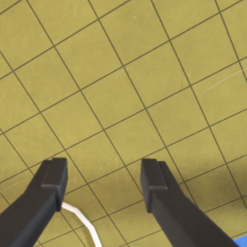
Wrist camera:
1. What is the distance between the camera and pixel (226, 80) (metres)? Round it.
0.23
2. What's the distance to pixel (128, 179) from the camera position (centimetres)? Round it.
26
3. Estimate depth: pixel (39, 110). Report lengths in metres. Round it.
0.23
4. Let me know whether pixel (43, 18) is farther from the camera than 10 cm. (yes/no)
yes
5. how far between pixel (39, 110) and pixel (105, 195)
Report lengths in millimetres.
107
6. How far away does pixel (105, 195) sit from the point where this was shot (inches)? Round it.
10
